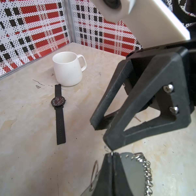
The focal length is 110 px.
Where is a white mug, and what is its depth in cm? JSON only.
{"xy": [68, 69], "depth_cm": 36.0}
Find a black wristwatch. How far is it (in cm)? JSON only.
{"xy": [59, 101], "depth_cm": 34.4}
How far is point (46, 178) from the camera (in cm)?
22.0
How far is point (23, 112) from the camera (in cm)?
32.2
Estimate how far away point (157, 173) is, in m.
0.24
